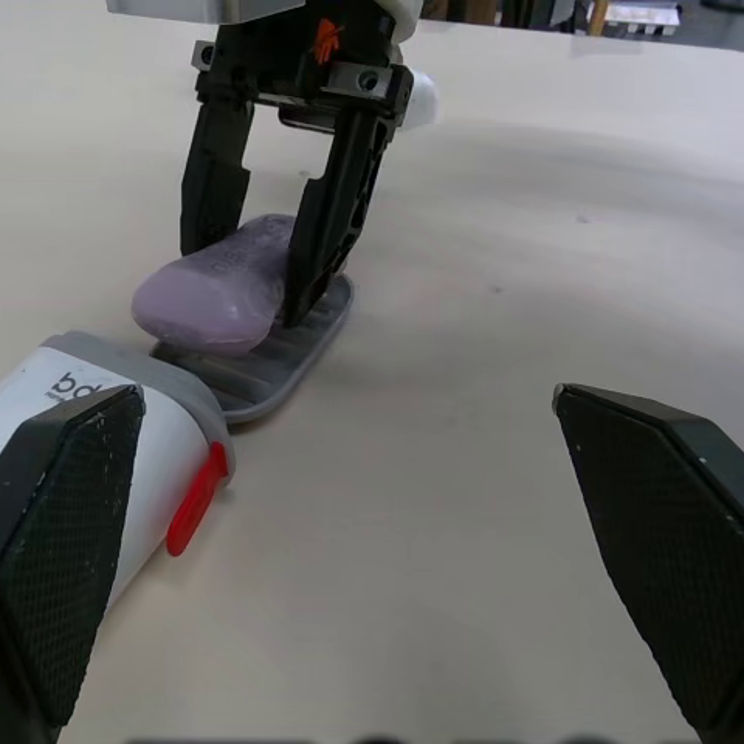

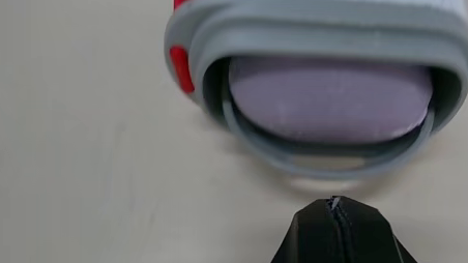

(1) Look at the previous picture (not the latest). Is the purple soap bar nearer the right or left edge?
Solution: Left.
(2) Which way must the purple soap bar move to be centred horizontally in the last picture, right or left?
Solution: Left.
